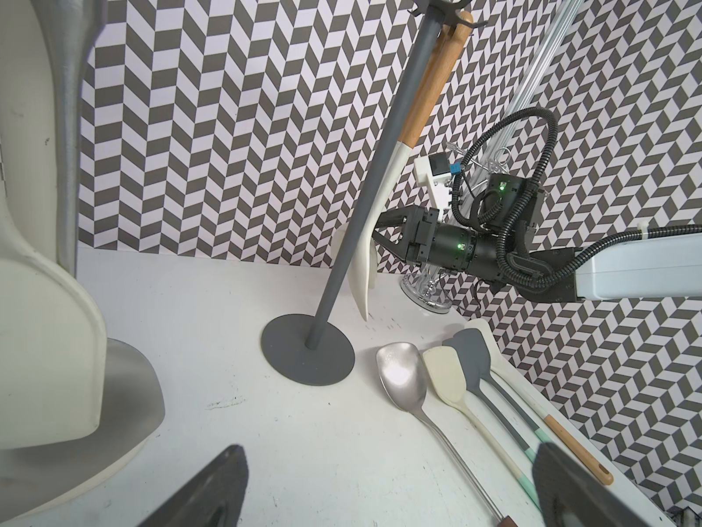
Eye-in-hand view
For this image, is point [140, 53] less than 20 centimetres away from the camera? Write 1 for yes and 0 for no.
0
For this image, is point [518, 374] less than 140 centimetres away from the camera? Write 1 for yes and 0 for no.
1
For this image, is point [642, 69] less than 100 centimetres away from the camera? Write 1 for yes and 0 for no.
1
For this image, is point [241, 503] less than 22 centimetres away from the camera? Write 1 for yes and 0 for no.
1
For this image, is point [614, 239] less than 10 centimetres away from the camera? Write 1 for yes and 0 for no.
0
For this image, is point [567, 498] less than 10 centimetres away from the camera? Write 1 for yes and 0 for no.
1
